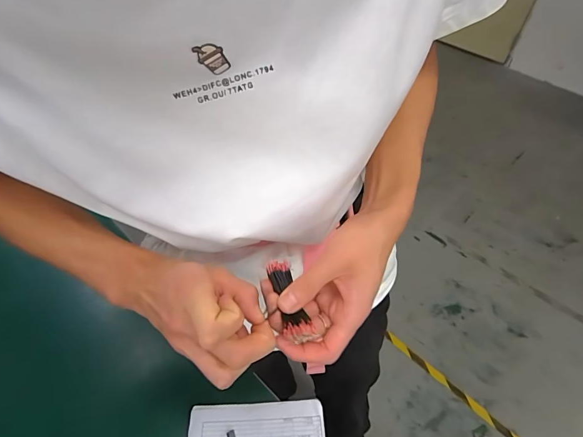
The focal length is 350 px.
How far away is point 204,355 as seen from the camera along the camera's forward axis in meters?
0.259

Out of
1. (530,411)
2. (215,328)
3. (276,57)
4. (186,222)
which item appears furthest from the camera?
(530,411)

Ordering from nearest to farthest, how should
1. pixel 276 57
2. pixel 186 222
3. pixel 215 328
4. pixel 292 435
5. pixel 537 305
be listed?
pixel 215 328, pixel 276 57, pixel 186 222, pixel 292 435, pixel 537 305

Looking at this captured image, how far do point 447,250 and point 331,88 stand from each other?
71.69 inches

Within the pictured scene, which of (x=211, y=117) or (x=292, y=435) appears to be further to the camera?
(x=292, y=435)

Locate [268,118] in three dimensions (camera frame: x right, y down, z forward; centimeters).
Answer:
(-1.8, -8.1, 28.4)

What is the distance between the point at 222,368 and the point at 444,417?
1.403 metres

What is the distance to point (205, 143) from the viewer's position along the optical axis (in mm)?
291

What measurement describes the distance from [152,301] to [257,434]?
404 mm

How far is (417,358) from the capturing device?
1.445 m

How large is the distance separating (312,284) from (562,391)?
1659 millimetres

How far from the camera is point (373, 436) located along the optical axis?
1.283 m

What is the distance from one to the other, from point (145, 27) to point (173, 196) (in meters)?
0.126

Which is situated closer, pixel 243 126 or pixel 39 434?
pixel 243 126

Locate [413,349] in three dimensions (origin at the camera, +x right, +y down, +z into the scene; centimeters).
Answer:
(50.6, 54.4, 146.3)

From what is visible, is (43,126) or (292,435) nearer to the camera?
(43,126)

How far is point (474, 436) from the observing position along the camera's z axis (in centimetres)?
127.7

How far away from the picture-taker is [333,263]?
299 mm

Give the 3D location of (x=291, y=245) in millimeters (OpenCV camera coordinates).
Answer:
(0, 30, 410)

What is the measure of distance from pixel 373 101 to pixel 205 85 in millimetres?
131

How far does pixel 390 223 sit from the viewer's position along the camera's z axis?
0.312m

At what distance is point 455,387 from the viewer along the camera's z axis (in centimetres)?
137.1

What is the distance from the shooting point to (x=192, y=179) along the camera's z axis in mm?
296
